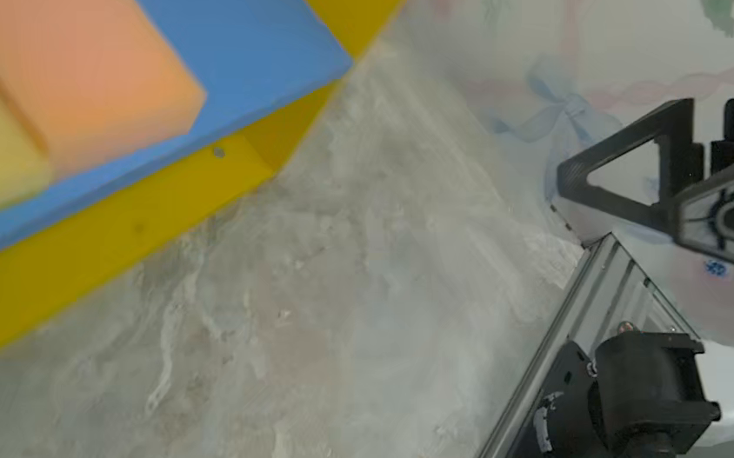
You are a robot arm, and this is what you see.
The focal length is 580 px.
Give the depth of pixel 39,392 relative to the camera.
Somewhere near 35 centimeters.
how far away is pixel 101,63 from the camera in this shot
Roughly 25 centimeters.
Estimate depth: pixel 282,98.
Approximately 34 centimeters.
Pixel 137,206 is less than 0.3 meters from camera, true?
nope
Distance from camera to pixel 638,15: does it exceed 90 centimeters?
nope
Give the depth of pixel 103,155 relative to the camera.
About 26 centimeters.
